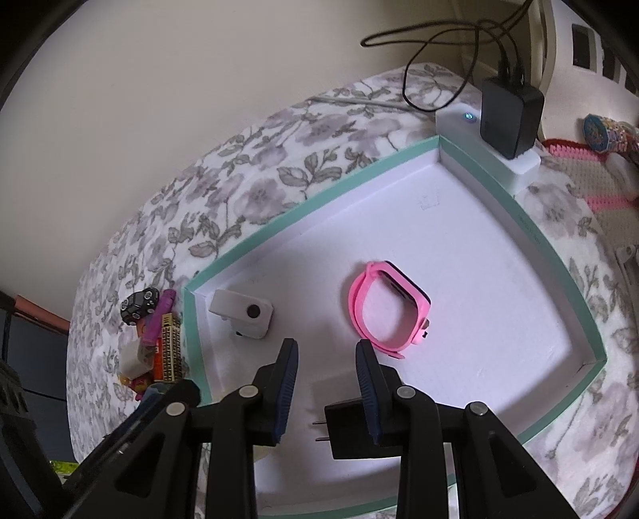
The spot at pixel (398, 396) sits 0.07m from the camera.
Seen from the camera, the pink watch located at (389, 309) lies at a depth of 0.17m.
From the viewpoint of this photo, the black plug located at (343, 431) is 0.13m away.
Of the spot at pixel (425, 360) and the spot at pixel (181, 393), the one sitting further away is the spot at pixel (425, 360).
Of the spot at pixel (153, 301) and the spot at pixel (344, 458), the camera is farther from the spot at pixel (153, 301).
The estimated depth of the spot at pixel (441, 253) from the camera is 0.17m.
